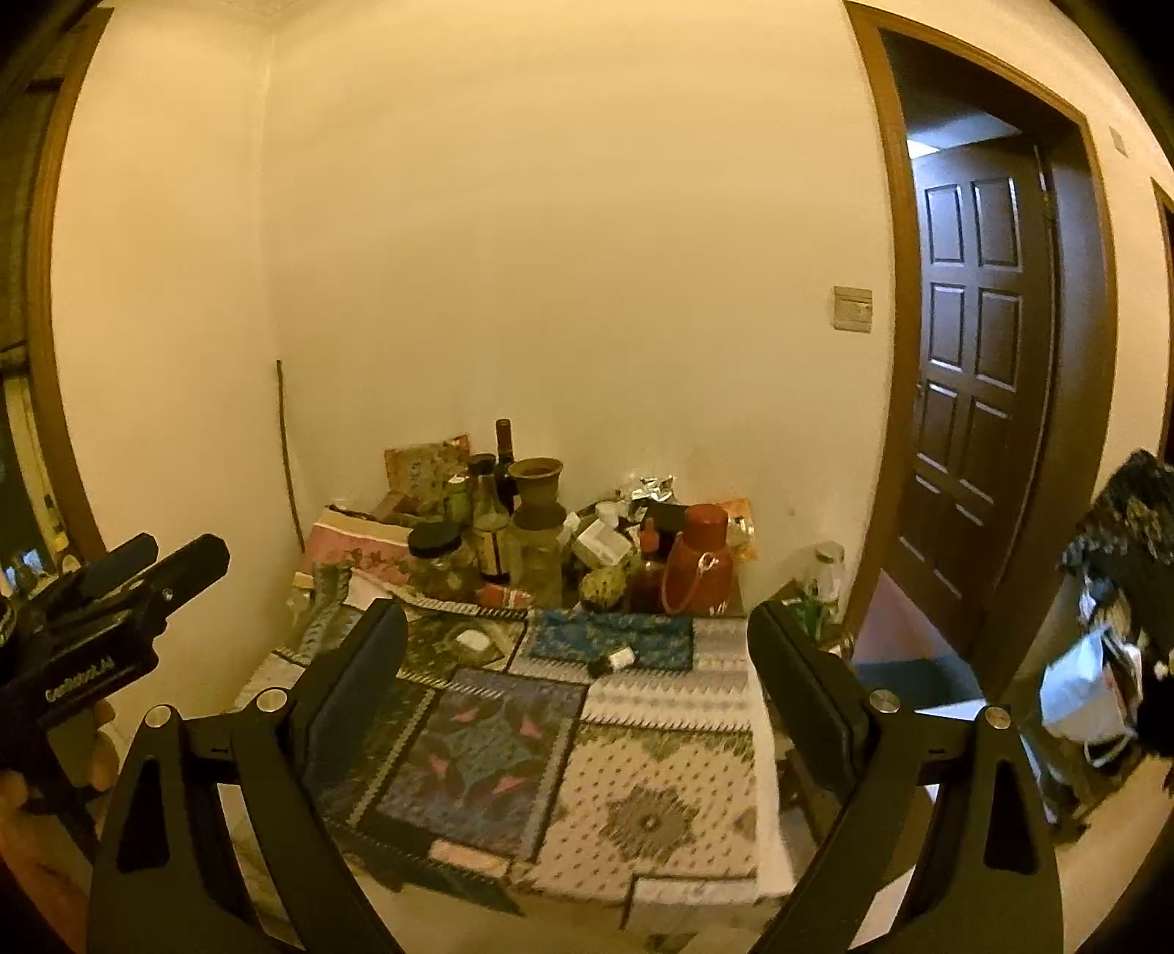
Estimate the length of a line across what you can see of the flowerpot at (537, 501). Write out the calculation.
Physical size ≈ 11.5 cm
Opposite edges: (534, 458), (540, 530)
Size in pixels = √((540 - 534)² + (530 - 458)²) = 72 px
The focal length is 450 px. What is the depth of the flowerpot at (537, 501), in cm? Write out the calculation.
Depth = focal length × physical size / size in pixels = 450 × 11.5 / 72 = 71.9 cm
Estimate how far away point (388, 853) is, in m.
0.351
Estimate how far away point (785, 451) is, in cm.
87.1
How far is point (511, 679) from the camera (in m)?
0.608
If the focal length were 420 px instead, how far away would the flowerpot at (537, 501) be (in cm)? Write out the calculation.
Depth = focal length × physical size / size in pixels = 420 × 11.5 / 72 = 67.1 cm
